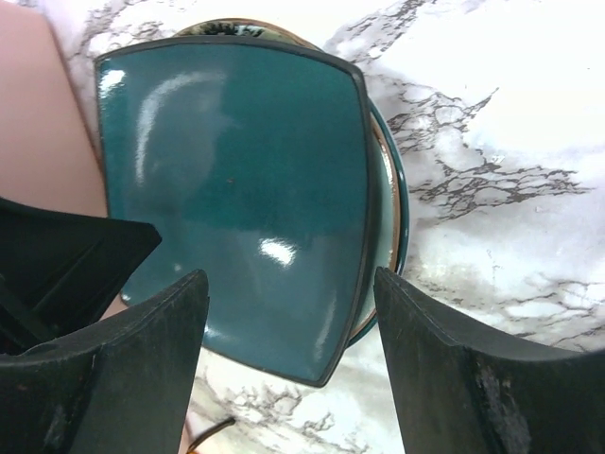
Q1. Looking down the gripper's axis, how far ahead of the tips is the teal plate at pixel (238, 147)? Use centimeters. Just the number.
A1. 8.0

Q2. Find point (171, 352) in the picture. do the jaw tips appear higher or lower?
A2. higher

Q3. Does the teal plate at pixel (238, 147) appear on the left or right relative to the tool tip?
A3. left

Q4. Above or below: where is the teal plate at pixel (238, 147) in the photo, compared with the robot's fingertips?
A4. above

